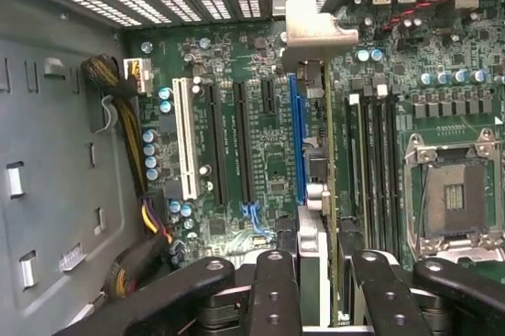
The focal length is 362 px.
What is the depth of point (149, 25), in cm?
25.0
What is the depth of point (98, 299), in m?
0.20
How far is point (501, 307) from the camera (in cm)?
8.2
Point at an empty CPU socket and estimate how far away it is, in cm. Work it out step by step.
Pixel: (455, 194)
Endpoints: (454, 162), (455, 235)
Size in the image = sqrt((455 - 454)**2 + (235 - 162)**2) = 73 px
Real size ~ 5.7 cm
Depth = focal length * real size / size in the image = 362 * 5.7 / 73 = 28.3 cm
